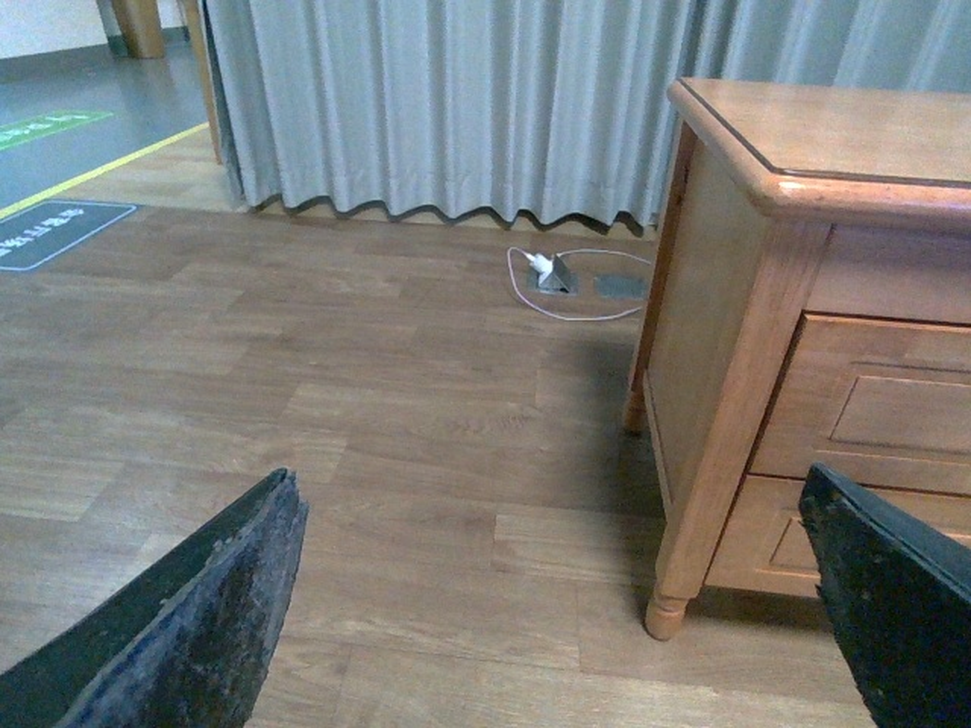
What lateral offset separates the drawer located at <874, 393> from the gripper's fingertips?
right by 28.5 centimetres
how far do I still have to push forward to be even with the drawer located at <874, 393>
30.4 centimetres
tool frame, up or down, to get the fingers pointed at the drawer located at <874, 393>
down
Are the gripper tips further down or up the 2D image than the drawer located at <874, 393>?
down
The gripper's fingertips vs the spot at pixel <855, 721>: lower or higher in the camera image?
higher
